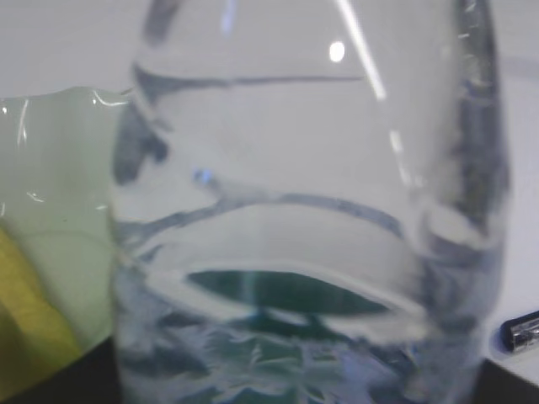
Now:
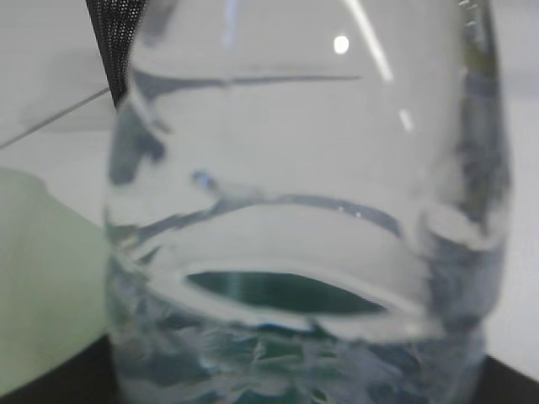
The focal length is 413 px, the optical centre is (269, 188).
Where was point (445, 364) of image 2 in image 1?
on the gripper
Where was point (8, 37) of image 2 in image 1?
[108, 13]
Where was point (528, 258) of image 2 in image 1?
out of view
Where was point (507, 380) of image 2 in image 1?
on the gripper
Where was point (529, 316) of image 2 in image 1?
out of view
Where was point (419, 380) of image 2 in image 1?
on the gripper
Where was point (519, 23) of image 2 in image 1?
out of view
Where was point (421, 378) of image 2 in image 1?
on the gripper
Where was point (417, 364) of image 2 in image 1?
on the gripper
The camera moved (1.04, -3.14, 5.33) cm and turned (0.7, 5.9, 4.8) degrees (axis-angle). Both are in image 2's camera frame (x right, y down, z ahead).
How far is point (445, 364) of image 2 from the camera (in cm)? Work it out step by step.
In image 1: it moves with the camera, so can't triangulate
Estimated depth ≈ 7.2 cm
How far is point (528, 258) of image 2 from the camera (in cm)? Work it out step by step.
In image 1: out of view, so can't triangulate
Estimated depth ≈ 20.9 cm
